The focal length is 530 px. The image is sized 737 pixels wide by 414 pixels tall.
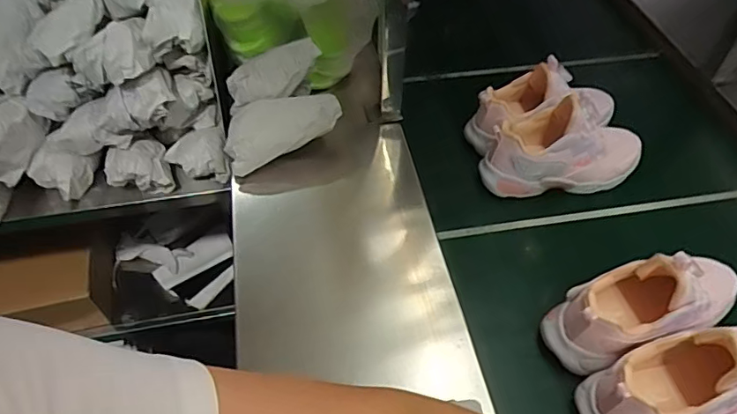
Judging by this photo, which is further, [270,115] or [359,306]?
[359,306]

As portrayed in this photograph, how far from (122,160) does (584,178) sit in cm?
61.0

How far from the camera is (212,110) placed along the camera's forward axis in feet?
2.47

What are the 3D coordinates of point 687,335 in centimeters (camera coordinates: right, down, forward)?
(29.1, 11.7, 48.1)

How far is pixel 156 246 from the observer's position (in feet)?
3.40

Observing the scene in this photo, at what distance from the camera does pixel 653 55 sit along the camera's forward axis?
0.93m

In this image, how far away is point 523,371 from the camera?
0.55 m

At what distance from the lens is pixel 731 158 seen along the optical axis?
1110 mm

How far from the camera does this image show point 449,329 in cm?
136.5

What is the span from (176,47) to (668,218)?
66.6 cm

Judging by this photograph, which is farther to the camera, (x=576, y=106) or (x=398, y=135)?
(x=398, y=135)

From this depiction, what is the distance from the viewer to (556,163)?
66.2cm

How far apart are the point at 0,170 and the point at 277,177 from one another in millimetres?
336

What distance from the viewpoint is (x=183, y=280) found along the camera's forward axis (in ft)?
3.35

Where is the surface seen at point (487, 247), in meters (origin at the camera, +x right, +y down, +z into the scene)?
(0.147, 0.049, 0.647)

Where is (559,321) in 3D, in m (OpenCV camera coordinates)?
(0.196, 0.118, 0.539)

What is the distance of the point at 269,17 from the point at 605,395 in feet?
2.09

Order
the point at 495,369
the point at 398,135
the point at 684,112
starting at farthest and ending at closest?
the point at 684,112
the point at 398,135
the point at 495,369

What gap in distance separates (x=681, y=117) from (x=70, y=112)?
106.1 cm

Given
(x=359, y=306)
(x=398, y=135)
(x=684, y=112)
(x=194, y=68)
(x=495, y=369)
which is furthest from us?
(x=359, y=306)

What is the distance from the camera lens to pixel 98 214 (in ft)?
2.38

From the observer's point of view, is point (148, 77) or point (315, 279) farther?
point (315, 279)

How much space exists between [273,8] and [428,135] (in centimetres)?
35.9
